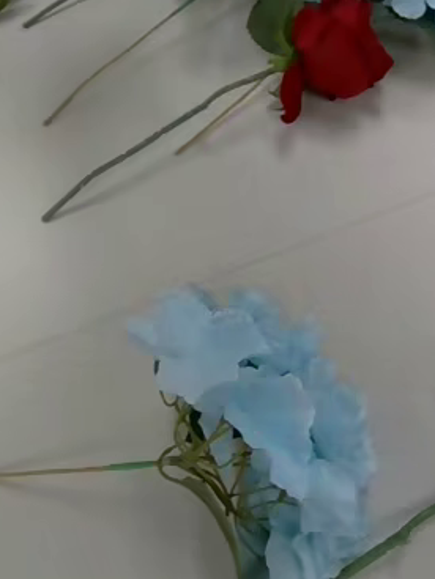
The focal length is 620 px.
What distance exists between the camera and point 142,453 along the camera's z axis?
1.339 feet

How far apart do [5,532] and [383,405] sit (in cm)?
25.9

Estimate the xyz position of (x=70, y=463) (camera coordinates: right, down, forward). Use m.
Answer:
(-0.099, 0.116, 0.423)

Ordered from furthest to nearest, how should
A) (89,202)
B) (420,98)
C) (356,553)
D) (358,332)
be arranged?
(89,202) → (420,98) → (358,332) → (356,553)

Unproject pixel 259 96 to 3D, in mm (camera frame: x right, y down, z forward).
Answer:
(34, -159, 497)

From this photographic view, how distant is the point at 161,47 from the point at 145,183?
0.504 feet

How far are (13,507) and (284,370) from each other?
0.233 meters

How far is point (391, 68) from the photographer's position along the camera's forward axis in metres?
0.463

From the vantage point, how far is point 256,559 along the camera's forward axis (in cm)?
34.6

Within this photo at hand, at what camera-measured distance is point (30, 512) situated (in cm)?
41.9

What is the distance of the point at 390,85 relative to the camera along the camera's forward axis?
458mm

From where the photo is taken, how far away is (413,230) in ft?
1.328

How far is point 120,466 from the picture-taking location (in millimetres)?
410

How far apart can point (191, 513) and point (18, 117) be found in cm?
41.3

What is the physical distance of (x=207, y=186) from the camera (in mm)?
478

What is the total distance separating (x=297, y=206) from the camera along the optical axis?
1.452ft

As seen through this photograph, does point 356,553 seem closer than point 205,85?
Yes

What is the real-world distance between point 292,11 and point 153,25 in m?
0.185

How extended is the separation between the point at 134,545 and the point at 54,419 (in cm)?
10.6

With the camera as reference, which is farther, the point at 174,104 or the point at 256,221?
the point at 174,104

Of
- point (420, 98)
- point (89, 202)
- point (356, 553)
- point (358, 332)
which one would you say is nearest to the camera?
point (356, 553)

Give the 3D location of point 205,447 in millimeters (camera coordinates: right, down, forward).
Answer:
(-6, 78, 315)
